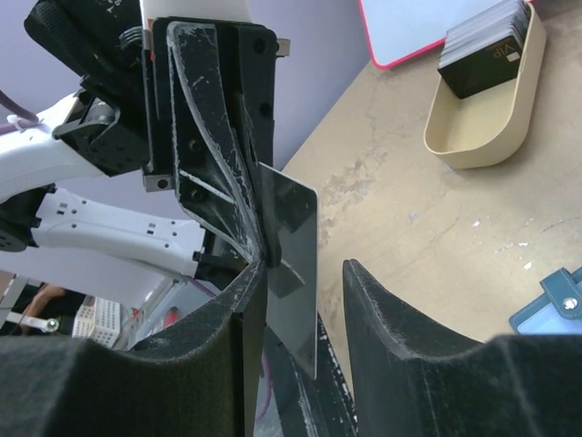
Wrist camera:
**Question:** How far does the camera sit from pixel (33, 268) in cm?
**Answer:** 98.6

**Question:** How far does pixel (517, 242) lie from the point of view of this shot in cm?
**Answer:** 35.3

**Question:** Where along the depth axis is pixel (512, 59), counting from the camera in cm?
**Answer:** 40.6

